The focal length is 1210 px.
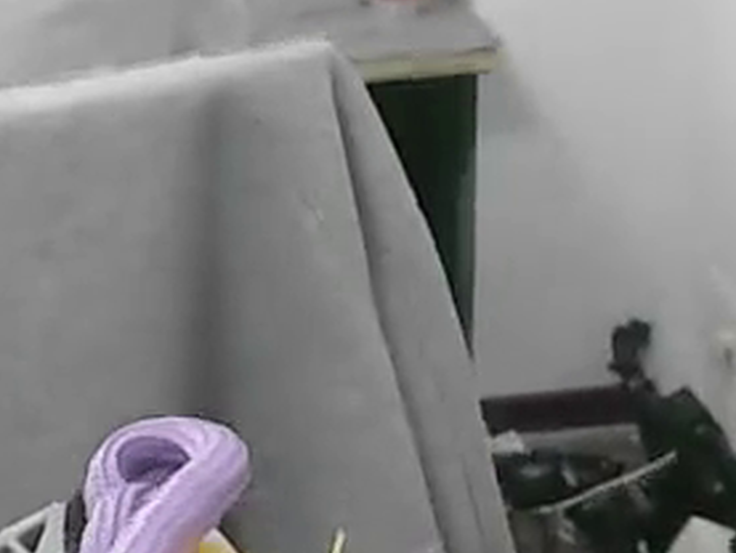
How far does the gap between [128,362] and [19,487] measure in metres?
0.096

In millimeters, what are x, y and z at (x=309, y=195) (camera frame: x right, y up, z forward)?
(-32, 44, 652)

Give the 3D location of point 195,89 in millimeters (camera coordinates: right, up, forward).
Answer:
(-89, 97, 619)

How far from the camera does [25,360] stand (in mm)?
635

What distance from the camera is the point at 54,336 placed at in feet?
2.075

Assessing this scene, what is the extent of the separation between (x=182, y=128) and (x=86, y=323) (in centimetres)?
11.6

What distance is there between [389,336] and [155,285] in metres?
0.136

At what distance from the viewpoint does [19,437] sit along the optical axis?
0.648m

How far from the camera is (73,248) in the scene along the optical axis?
2.038 ft

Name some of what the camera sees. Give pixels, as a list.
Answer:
- purple cord (144,522)

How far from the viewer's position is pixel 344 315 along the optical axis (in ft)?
2.191

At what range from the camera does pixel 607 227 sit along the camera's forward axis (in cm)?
198.9

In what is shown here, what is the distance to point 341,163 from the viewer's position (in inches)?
25.68

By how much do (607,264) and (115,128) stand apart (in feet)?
4.877

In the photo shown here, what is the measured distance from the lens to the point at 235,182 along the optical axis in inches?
24.98
